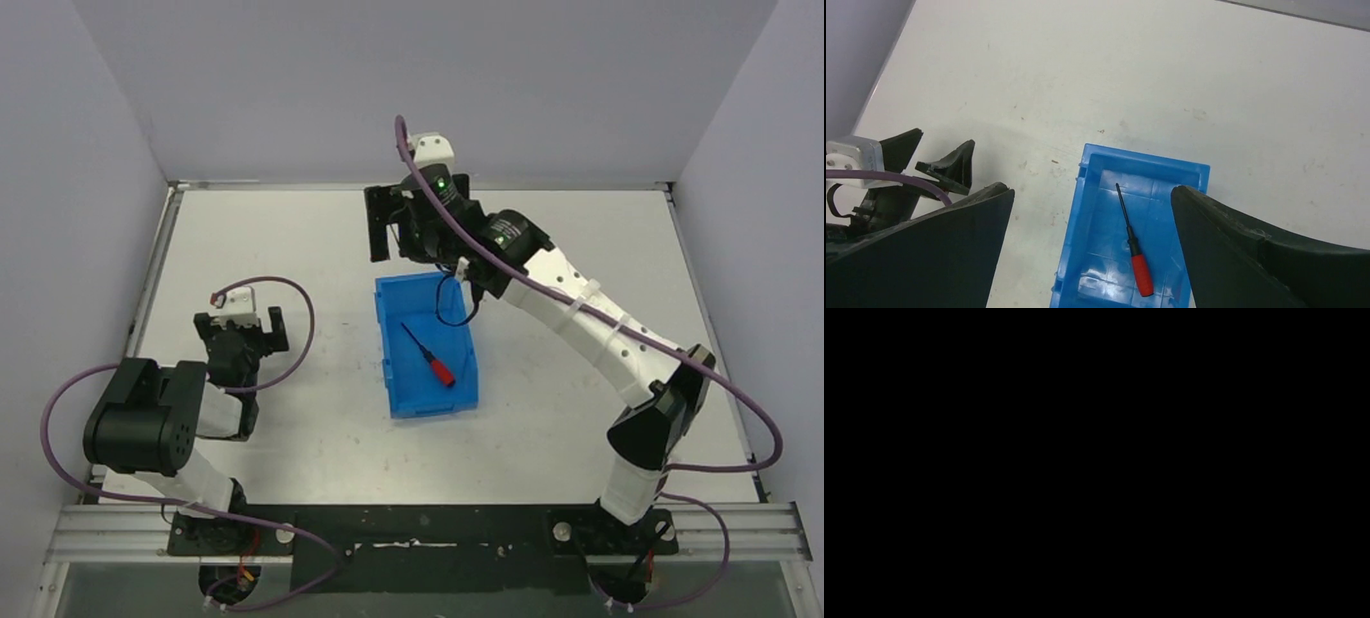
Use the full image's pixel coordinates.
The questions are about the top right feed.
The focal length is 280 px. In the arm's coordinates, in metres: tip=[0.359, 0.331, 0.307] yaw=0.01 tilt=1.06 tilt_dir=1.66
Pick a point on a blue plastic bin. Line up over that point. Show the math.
Blue plastic bin: at (1073, 232)
Where the gripper would land: (1119, 199)
Offset right in the picture ≈ -0.049 m
Offset up in the picture ≈ -0.041 m
Picture right, in the arm's axes = (cos(yaw), sin(yaw)) = (cos(0.01), sin(0.01)) = (1.000, 0.010)
Picture up, in the arm's axes = (-sin(yaw), cos(yaw)) = (-0.010, 1.000)
Move = offset right × picture right + offset up × picture up = -0.049 × (1.000, 0.010) + (-0.041) × (-0.010, 1.000) = (-0.049, -0.041) m
Goal = tip + move = (0.359, 0.331) + (-0.049, -0.041) = (0.310, 0.290) m
Distance to move = √((-0.049)² + (-0.041)²) = 0.064 m
Lined up to begin with (within 0.02 m)? 0.064 ≥ 0.02, so no
